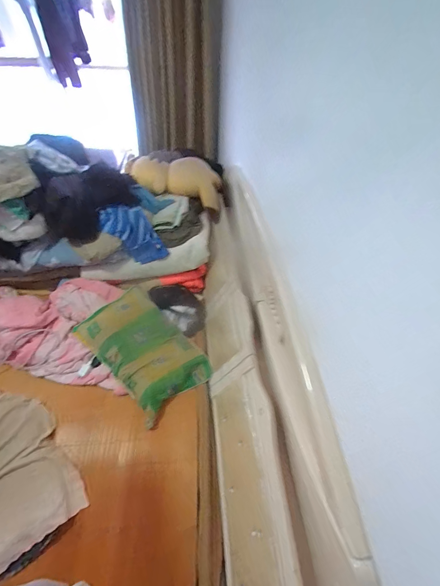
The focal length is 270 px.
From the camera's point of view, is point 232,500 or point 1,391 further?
point 1,391

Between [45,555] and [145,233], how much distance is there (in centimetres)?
130.7

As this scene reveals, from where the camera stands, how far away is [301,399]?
0.79 meters

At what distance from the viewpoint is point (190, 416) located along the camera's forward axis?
3.985 ft

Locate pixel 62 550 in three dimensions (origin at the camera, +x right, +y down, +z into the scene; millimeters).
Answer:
(-533, 871, 923)

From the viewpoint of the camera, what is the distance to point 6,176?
3.765ft

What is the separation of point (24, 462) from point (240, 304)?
101.7cm

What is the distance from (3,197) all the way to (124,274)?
594mm

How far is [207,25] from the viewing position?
1.99 m

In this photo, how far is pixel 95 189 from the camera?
1414mm

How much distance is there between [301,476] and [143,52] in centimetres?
282.2

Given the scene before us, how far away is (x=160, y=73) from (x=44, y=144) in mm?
1370

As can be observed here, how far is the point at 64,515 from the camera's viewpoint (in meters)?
0.94

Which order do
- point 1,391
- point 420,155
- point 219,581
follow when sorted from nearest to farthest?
point 219,581 → point 1,391 → point 420,155

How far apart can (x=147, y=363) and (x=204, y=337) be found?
1.016 feet

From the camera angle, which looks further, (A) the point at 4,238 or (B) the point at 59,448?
(A) the point at 4,238

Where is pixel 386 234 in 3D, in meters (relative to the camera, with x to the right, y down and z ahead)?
(1.080, -0.380, 1.769)

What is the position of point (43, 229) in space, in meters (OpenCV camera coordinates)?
(-0.848, -0.307, 1.307)

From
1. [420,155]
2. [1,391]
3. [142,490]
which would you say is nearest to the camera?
[142,490]

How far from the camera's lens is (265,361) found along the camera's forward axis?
962mm

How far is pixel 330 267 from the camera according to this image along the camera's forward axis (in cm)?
198.3

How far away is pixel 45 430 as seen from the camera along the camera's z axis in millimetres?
1070

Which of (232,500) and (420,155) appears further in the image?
(420,155)
